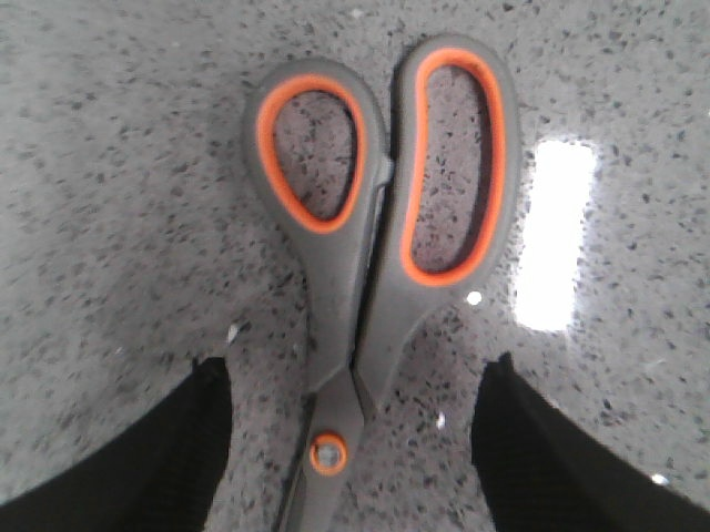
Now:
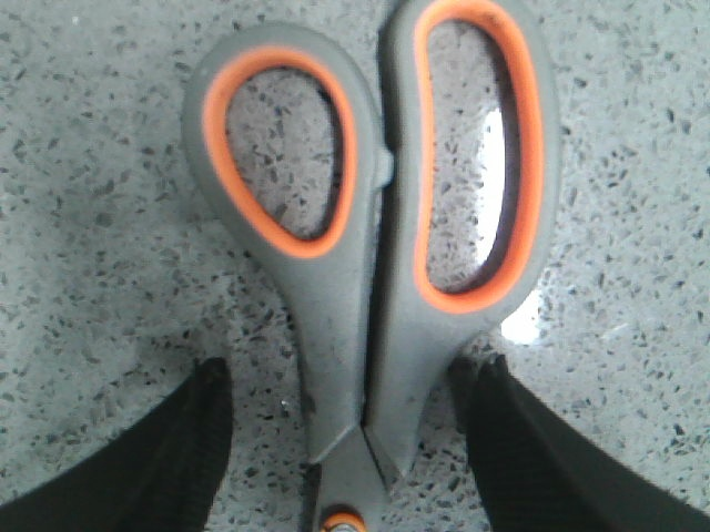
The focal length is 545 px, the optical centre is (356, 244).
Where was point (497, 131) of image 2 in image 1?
[477, 151]
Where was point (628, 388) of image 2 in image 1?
[567, 365]
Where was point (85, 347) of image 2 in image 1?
[152, 285]
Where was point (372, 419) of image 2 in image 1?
[358, 362]
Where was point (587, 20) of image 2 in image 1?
[554, 73]
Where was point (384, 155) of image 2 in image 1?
[386, 161]
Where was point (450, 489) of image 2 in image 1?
[417, 431]
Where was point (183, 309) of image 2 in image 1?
[226, 266]
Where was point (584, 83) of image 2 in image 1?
[547, 120]
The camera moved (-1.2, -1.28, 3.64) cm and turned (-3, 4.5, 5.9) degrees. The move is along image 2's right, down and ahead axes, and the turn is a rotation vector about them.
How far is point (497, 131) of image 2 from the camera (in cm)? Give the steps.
Match in image 1: (477, 151)
Lens distortion: small
Without the rotation = (477, 151) rotated by (3, -4.5, -5.9) degrees = (422, 113)
Parallax in x = 422 − 497 = -75 px
Pixels from centre = 422 − 356 = 66 px
Depth = (focal length × move right − pixels from centre × move ahead) ÷ parallax = (545 × (-1.2) − 66 × 3.64) ÷ (-75) = (-654 − 240.24) ÷ (-75) = -894.24 ÷ (-75) = 11.9 cm
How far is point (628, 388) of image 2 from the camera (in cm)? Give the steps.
Match in image 1: (567, 365)
Lens distortion: small
Without the rotation = (567, 365) rotated by (3, -4.5, -5.9) degrees = (527, 313)
Parallax in x = 527 − 628 = -101 px
Pixels from centre = 527 − 356 = 171 px
Depth = (focal length × move right − pixels from centre × move ahead) ÷ parallax = (545 × (-1.2) − 171 × 3.64) ÷ (-101) = (-654 − 622.44) ÷ (-101) = -1276.44 ÷ (-101) = 12.6 cm
